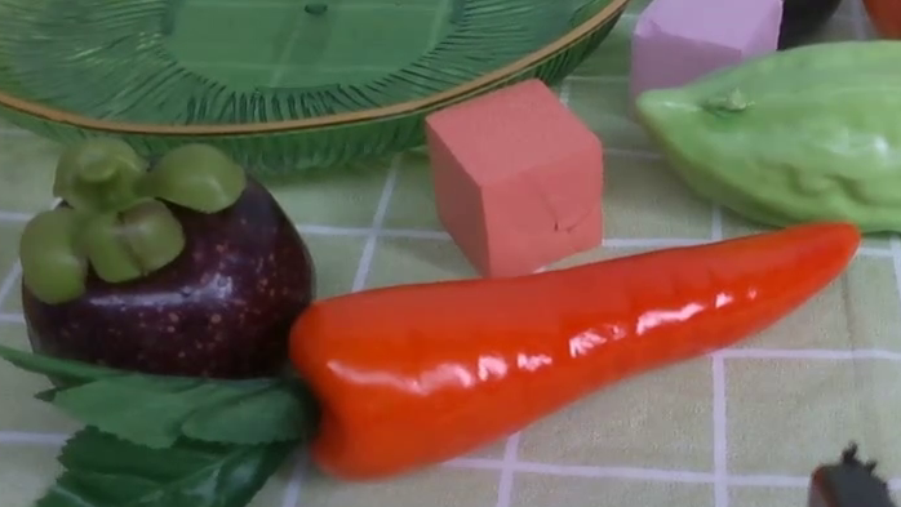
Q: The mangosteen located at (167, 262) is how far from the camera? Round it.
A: The distance between the lens and the mangosteen located at (167, 262) is 0.25 m.
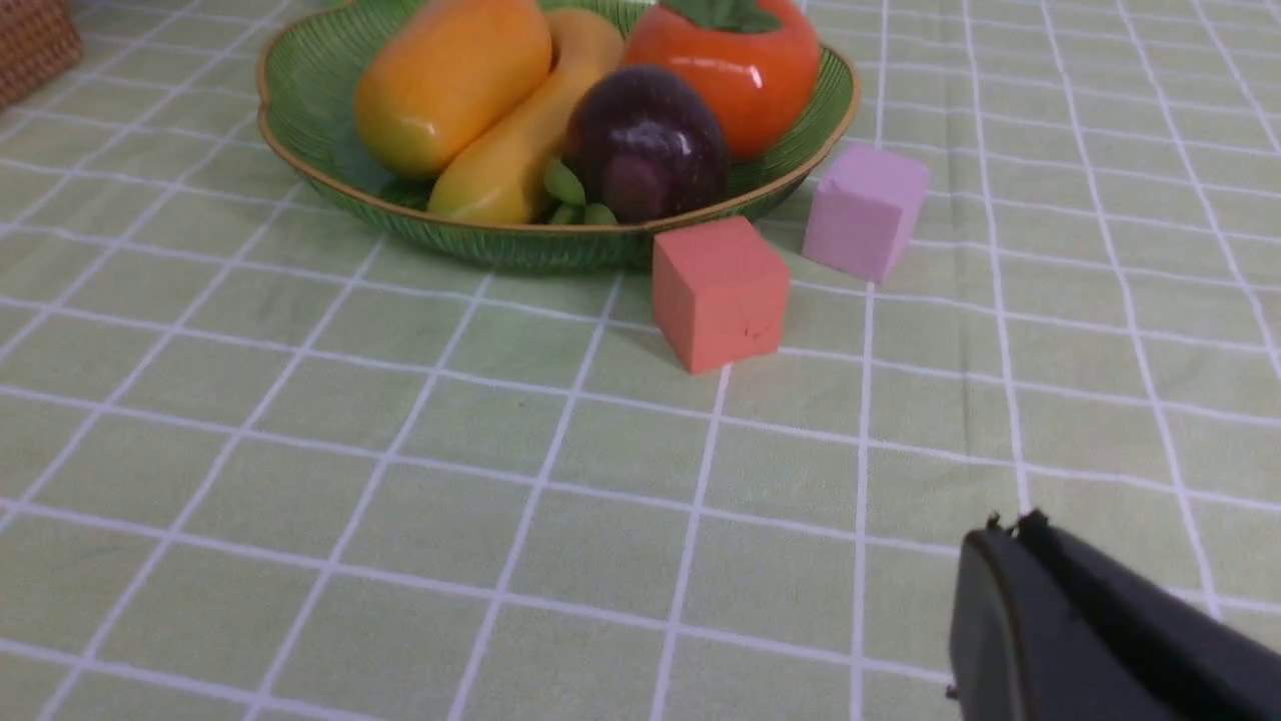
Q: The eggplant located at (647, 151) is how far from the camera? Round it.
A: The distance between the lens and the eggplant located at (647, 151) is 0.32 m.
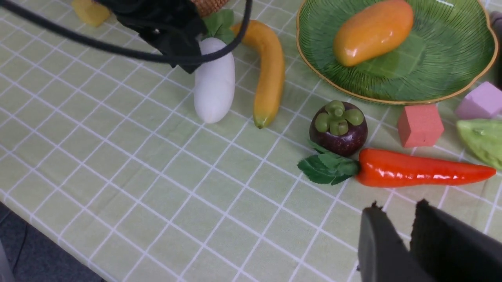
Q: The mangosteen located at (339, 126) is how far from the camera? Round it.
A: The distance between the lens and the mangosteen located at (339, 126) is 0.37 m.
